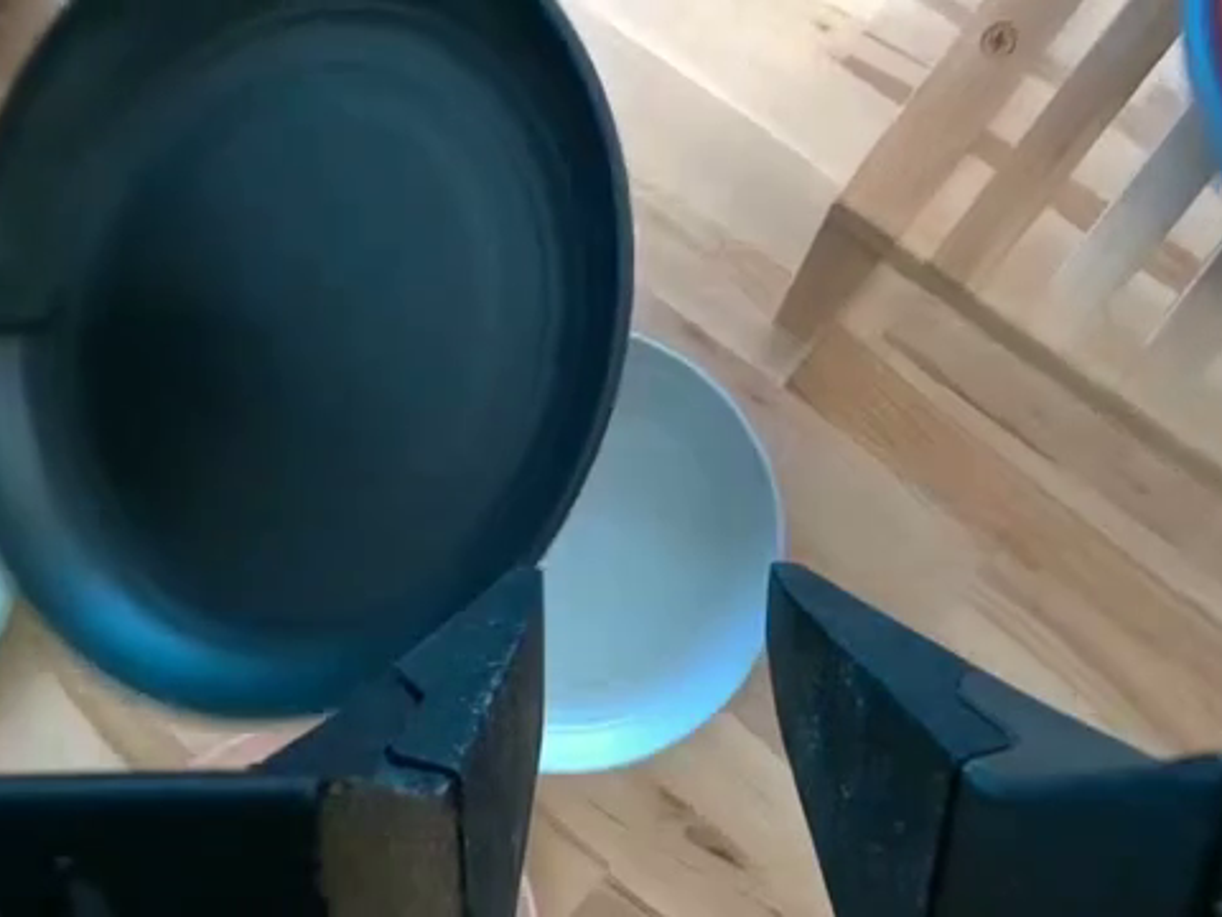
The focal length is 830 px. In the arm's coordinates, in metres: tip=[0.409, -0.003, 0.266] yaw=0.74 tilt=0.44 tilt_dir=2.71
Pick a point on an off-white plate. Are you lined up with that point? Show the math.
Off-white plate: at (660, 574)
Going straight down, the gripper lands at: (714, 528)
Error right in the picture: about -0.025 m
Error up in the picture: about -0.021 m
Picture right, in the arm's axes = (cos(yaw), sin(yaw)) = (cos(0.74), sin(0.74)) = (0.738, 0.674)
Picture up, in the arm's axes = (-sin(yaw), cos(yaw)) = (-0.674, 0.738)
Move = error right * picture right + error up * picture up = -0.025 * (0.738, 0.674) + (-0.021) * (-0.674, 0.738) = (-0.004, -0.032) m
Goal = tip + move = (0.409, -0.003) + (-0.004, -0.032) = (0.405, -0.035) m
Length of the move = sqrt((-0.004)^2 + (-0.032)^2) = 0.032 m
Lined up (within 0.02 m)? 0.032 >= 0.02, so no
